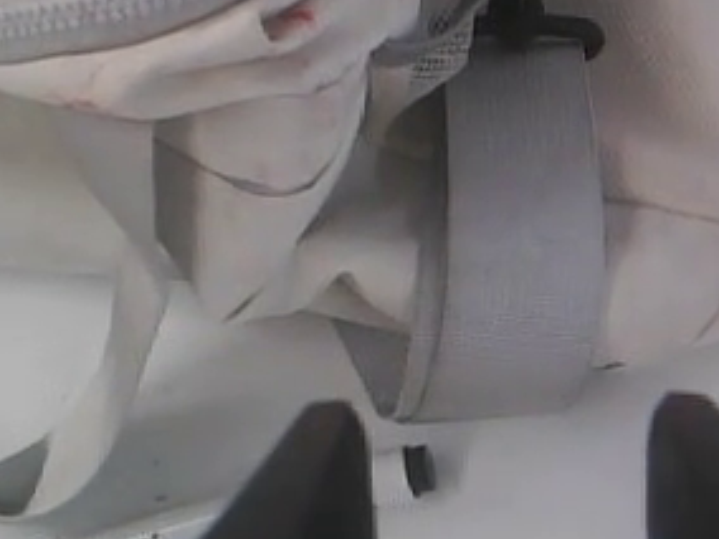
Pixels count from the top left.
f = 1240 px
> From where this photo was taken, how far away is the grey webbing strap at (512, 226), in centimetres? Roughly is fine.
30
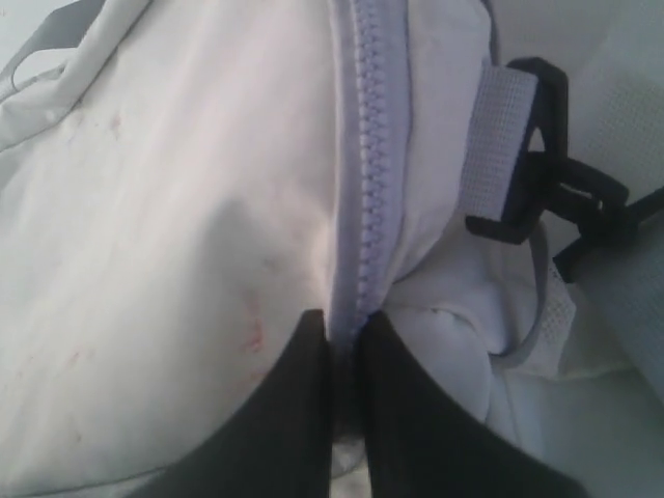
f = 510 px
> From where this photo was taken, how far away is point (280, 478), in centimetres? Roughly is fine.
6
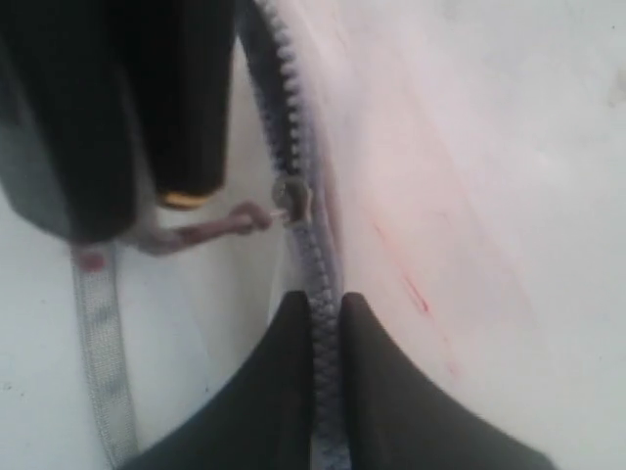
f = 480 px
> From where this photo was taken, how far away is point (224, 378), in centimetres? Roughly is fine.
25
